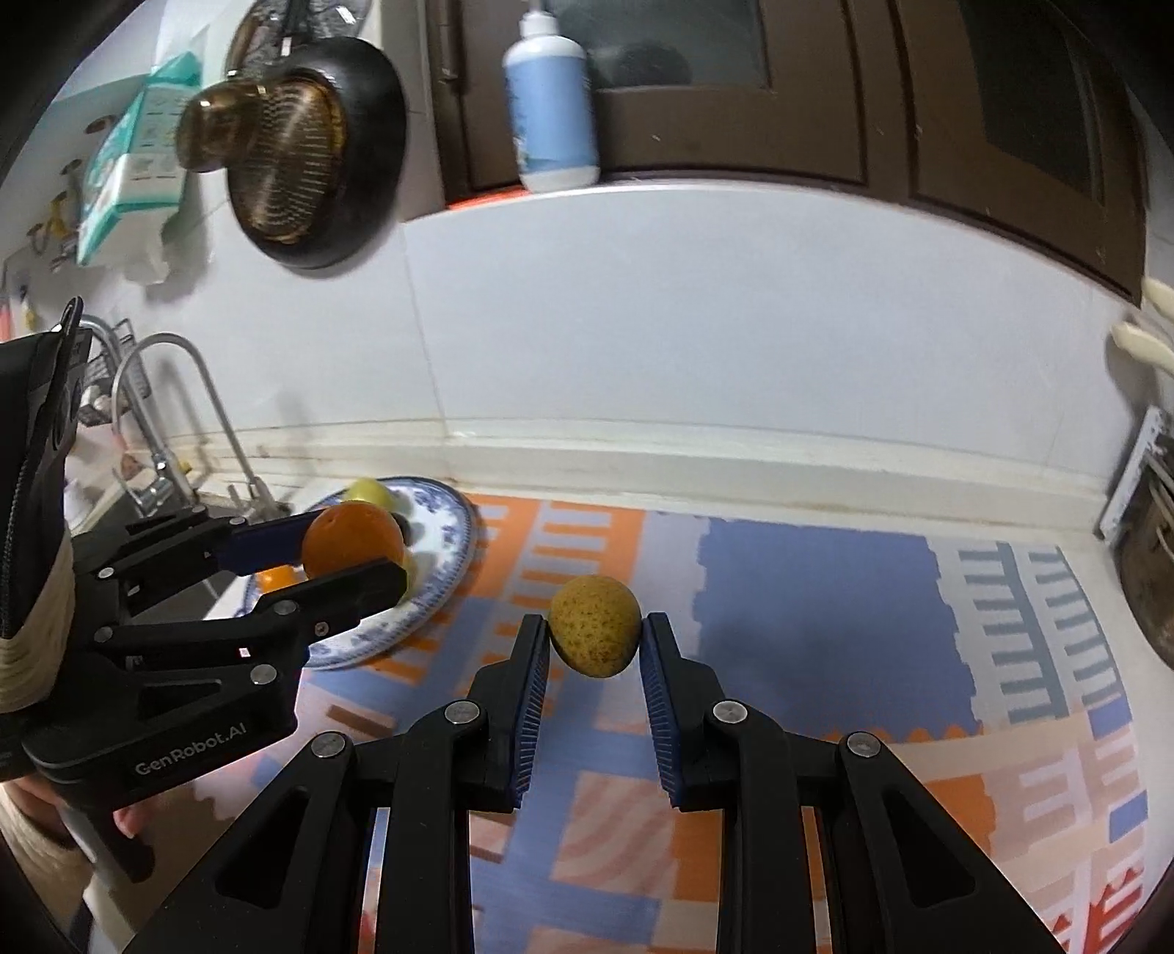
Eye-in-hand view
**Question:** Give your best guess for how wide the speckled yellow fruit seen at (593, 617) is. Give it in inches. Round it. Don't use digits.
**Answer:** one inch

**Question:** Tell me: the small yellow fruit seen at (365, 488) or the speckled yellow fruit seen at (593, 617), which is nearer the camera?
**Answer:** the speckled yellow fruit

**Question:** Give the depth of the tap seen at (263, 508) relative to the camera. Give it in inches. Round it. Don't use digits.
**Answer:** sixteen inches

